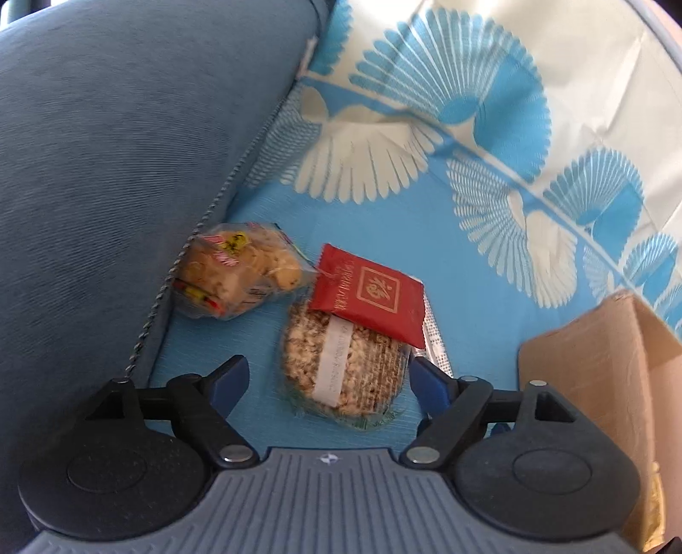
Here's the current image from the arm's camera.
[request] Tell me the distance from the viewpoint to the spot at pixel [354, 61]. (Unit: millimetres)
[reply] Close to 266 millimetres.
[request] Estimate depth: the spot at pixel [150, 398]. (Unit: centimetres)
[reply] The depth is 8.1 centimetres.
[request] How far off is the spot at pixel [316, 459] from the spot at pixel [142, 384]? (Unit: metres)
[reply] Best guess: 0.144 metres.
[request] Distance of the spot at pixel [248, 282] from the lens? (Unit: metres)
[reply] Roughly 0.175 metres.
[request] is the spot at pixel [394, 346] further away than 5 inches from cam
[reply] yes
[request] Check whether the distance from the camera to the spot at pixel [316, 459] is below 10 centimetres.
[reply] yes
